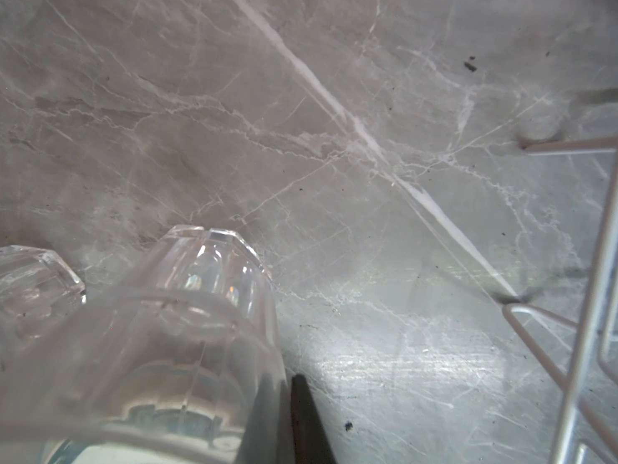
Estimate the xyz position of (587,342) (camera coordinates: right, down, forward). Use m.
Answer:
(0.148, 0.055, 0.166)

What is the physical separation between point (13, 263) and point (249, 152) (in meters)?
0.163

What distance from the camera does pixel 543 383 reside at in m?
0.171

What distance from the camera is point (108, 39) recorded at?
0.132m

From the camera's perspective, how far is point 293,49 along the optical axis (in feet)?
0.439

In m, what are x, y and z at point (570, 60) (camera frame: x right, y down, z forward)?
(0.115, -0.071, 0.136)

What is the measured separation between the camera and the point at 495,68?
136 mm

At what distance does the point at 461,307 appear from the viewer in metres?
0.162

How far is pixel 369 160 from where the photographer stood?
0.145 m

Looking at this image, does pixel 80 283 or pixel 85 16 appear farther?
pixel 80 283

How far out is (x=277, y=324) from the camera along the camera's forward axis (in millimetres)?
165

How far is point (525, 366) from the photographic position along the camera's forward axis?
16.9 centimetres

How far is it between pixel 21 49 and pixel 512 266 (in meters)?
0.277

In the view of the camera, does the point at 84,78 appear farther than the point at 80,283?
No

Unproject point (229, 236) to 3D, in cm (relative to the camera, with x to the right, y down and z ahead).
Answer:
(-4.6, 0.2, 15.4)

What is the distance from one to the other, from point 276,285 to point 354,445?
11.1cm

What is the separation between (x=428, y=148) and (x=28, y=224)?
229mm

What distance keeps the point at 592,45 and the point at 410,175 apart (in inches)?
3.50

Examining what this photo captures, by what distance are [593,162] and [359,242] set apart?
0.113m

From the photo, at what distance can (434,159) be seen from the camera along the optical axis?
14.5cm
